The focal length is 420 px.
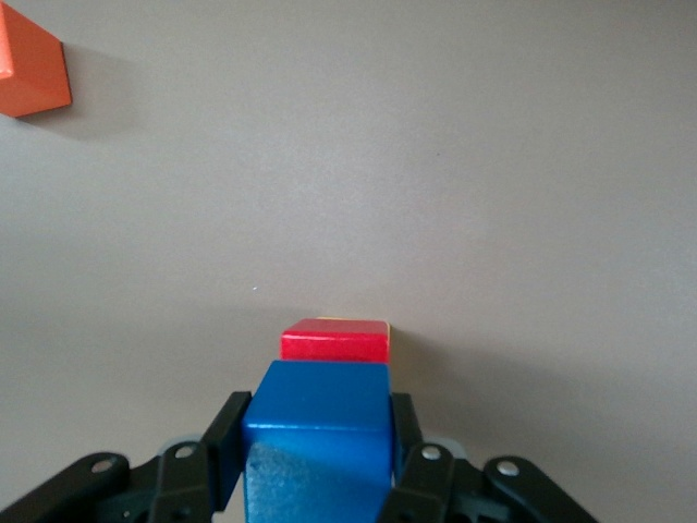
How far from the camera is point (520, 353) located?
27.5 centimetres

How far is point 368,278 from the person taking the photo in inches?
11.10

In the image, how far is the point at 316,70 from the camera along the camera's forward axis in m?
0.285

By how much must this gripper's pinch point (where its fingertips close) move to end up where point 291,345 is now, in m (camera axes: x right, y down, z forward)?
(-0.016, -0.023, 0.023)

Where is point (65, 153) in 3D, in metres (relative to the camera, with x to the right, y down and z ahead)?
(-0.206, -0.079, 0.301)

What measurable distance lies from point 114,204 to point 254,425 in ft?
0.764

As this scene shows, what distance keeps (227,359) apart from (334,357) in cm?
13.4

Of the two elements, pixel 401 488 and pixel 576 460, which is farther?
pixel 576 460

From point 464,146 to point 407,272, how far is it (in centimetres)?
9.1

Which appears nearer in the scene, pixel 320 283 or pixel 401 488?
pixel 401 488

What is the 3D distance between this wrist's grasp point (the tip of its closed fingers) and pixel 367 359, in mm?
33

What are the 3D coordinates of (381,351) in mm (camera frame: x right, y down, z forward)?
(13, 39, 184)

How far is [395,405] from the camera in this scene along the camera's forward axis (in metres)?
0.143

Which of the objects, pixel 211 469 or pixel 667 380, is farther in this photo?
pixel 667 380

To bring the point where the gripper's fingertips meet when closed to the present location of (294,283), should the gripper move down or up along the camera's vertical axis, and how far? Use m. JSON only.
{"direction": "up", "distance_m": 0.046}

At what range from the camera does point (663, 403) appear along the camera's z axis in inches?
10.49

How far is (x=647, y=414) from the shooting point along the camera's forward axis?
0.267 metres

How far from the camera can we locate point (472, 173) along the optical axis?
10.89 inches

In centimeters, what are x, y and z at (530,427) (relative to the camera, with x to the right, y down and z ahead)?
(11.8, 10.8, 27.4)

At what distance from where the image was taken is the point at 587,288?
27.1cm

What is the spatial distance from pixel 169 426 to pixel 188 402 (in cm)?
2.3

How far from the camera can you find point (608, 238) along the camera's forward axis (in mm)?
270

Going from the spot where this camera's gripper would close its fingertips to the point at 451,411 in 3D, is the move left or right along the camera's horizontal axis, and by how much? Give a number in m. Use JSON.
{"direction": "right", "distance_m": 0.077}

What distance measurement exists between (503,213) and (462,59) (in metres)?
0.105

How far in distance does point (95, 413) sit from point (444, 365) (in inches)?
9.83
